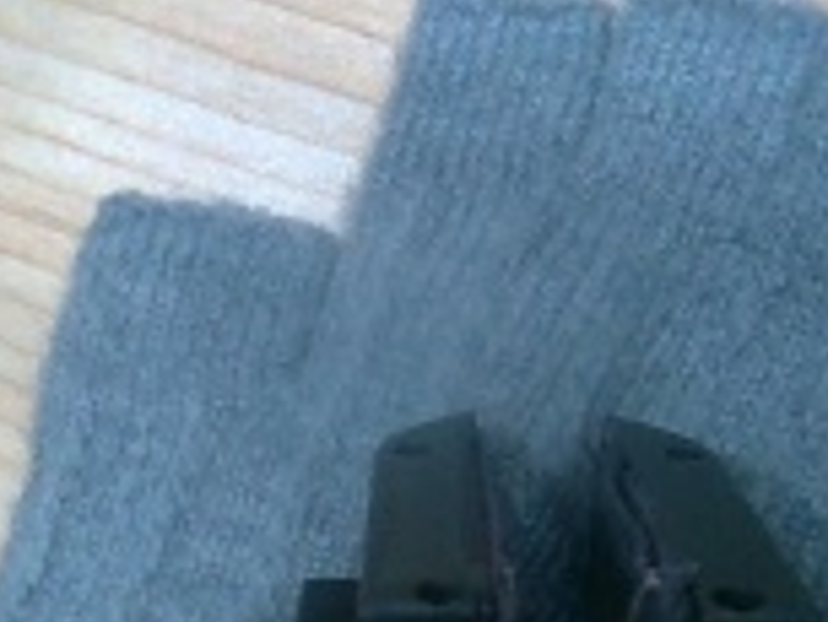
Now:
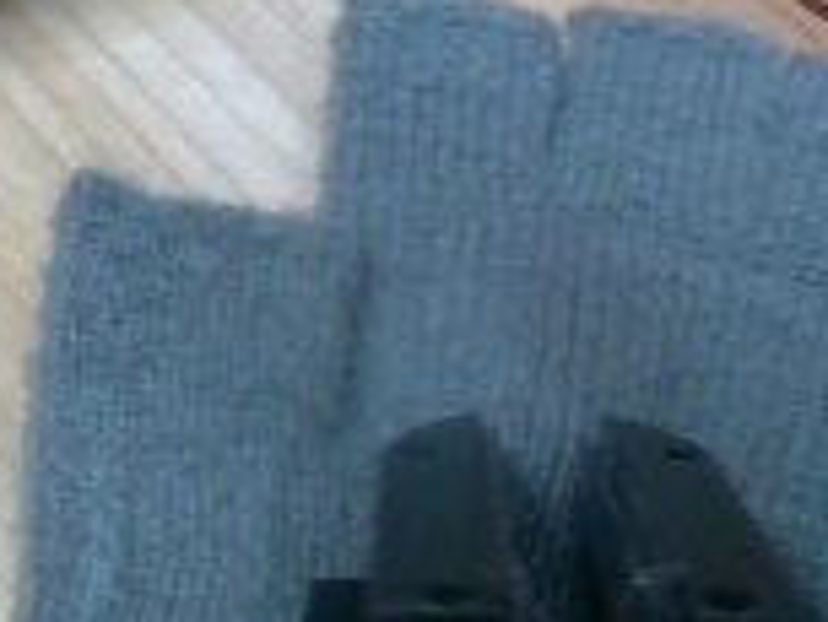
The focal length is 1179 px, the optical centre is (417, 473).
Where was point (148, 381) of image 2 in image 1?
moved
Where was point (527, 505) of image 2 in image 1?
moved
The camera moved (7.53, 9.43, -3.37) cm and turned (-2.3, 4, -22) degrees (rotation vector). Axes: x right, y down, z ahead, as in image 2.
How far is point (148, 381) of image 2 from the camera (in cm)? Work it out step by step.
In image 1: it moved, so can't triangulate
Estimated depth ≈ 10.5 cm
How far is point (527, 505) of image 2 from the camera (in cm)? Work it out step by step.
In image 1: it moved, so can't triangulate
Estimated depth ≈ 10.0 cm
